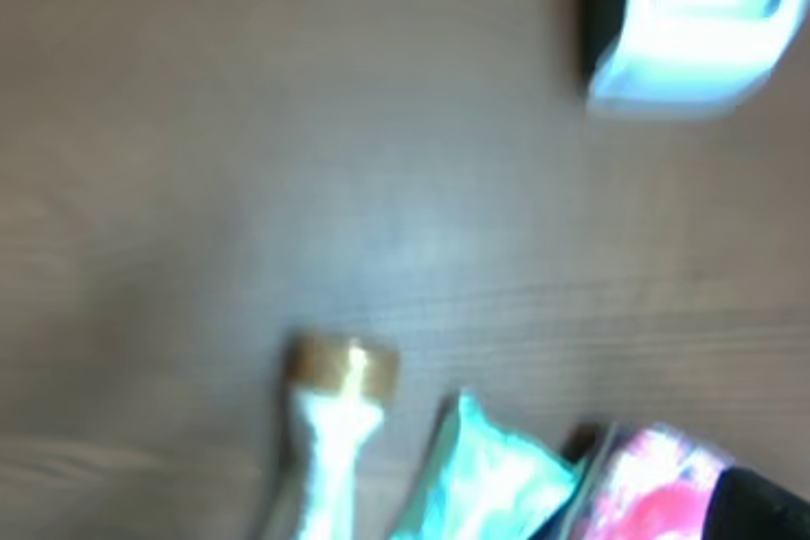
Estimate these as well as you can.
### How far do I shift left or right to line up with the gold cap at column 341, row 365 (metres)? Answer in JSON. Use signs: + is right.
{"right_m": 0.012}

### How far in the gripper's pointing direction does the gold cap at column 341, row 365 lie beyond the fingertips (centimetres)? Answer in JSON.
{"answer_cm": 22.8}

